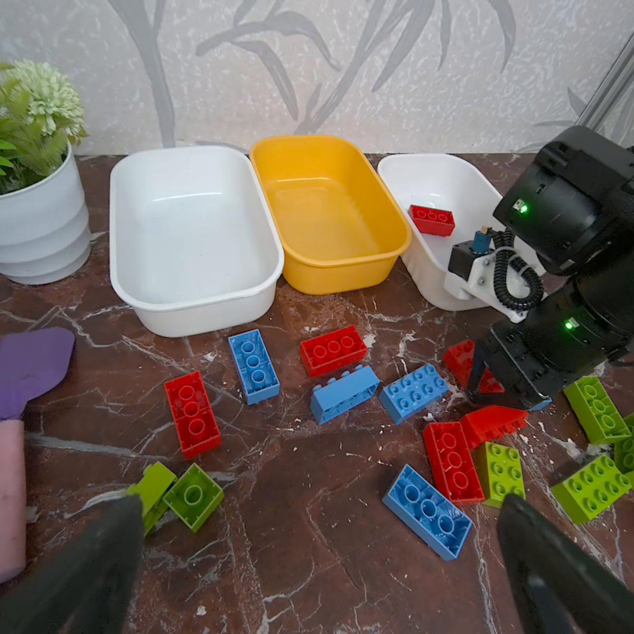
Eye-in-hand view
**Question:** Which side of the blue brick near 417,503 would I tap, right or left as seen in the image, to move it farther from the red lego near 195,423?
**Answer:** left

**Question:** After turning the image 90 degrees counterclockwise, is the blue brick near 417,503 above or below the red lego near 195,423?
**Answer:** above

